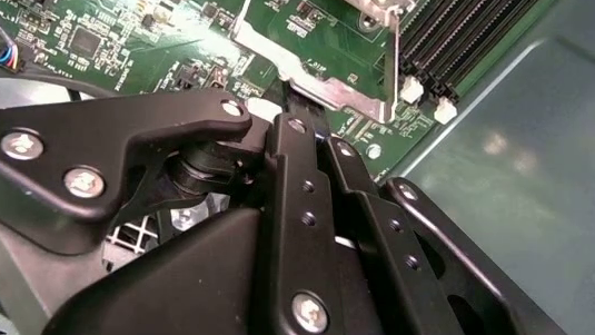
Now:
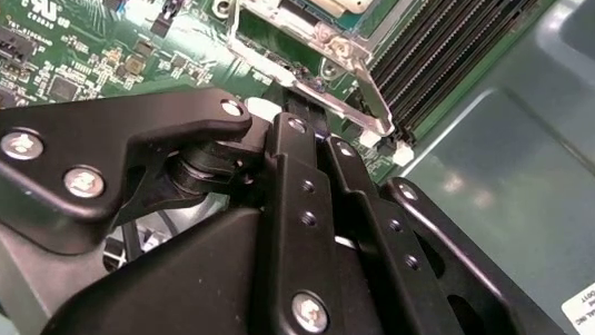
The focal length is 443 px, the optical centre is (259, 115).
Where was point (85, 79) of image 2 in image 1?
[108, 30]
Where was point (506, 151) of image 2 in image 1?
[563, 101]
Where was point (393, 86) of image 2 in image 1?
[435, 37]
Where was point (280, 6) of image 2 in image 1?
out of view
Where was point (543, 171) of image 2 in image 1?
out of view
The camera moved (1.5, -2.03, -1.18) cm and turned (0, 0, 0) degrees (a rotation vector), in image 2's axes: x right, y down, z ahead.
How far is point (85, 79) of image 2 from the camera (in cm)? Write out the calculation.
Match in image 1: (108, 30)
Lens distortion: small
With the camera's turn undone = (108, 30) rotated by (0, 0, 0) degrees = (108, 30)
Shift in y = 30 - 79 = -49 px
Pixels from centre = 30 - 115 = -85 px
Depth = (focal length * move down - pixels from centre * move ahead) / shift = (443 * (-2.03) - (-85) * (-1.18)) / (-49) = (-899.29 - 100.3) / (-49) = -999.59 / (-49) = 20.4 cm
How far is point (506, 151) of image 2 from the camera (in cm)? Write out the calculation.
Match in image 1: (563, 101)
Lens distortion: small
With the camera's turn undone = (563, 101) rotated by (0, 0, 0) degrees = (563, 101)
Shift in x = 563 - 506 = 57 px
Pixels from centre = 563 - 259 = 304 px
Depth = (focal length * move right - pixels from centre * move ahead) / shift = (443 * 1.5 - 304 * (-1.18)) / 57 = (664.5 - (-358.72)) / 57 = 1023.22 / 57 = 18.0 cm
